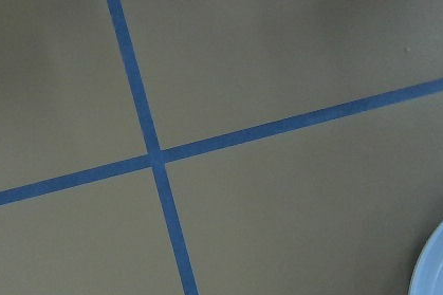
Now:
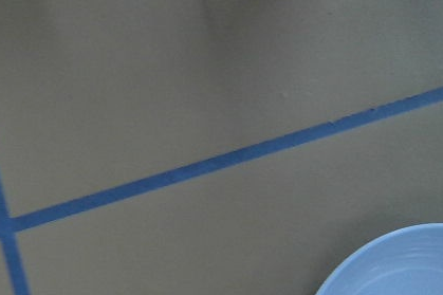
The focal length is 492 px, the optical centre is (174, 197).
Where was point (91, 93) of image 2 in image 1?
[234, 41]
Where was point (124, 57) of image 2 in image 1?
[264, 9]
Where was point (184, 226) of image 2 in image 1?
[312, 166]
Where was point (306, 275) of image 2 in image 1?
[418, 215]
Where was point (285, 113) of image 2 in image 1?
[409, 67]
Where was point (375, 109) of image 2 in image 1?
out of view
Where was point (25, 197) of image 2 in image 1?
[174, 132]
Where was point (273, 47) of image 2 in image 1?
[401, 4]
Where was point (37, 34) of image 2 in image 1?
out of view
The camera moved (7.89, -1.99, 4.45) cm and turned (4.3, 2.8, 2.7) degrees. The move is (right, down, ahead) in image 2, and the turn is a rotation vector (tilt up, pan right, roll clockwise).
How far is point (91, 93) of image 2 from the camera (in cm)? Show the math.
Match in image 1: (234, 41)
Lens distortion: small
Corrected for the turn = (234, 41) rotated by (-4.3, -2.8, -2.7) degrees = (202, 79)
Disparity in x = 202 - 91 = 111 px
Pixels from centre = 202 - 174 = 28 px
Depth = (focal length * move right - pixels from centre * move ahead) / disparity = (492 * 7.89 - 28 * 4.45) / 111 = (3881.88 - 124.6) / 111 = 3757.28 / 111 = 33.8 cm
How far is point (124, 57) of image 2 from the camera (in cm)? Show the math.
Match in image 1: (264, 9)
Lens distortion: small
Corrected for the turn = (264, 9) rotated by (-4.3, -2.8, -2.7) degrees = (230, 48)
Disparity in x = 230 - 124 = 106 px
Pixels from centre = 230 - 174 = 56 px
Depth = (focal length * move right - pixels from centre * move ahead) / disparity = (492 * 7.89 - 56 * 4.45) / 106 = (3881.88 - 249.2) / 106 = 3632.68 / 106 = 34.3 cm
